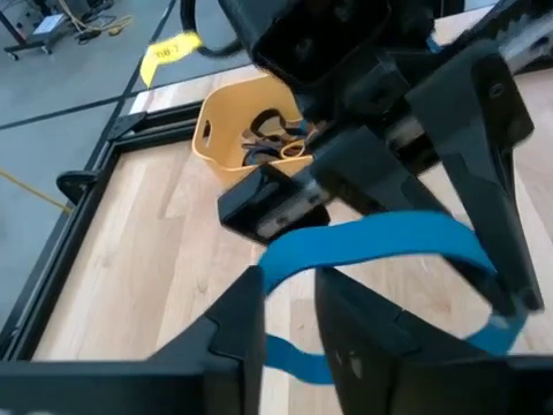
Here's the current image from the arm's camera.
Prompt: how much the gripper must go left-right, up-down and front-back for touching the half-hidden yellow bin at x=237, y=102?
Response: left 3.1 centimeters, then up 2.2 centimeters, then forward 43.2 centimeters

